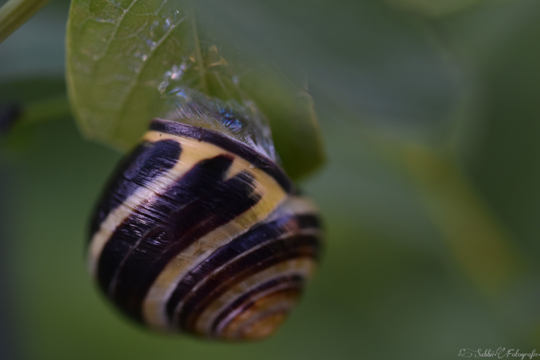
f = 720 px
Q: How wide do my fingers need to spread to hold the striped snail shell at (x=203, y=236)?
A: 18 mm
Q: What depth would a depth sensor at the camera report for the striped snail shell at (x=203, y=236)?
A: 57 mm
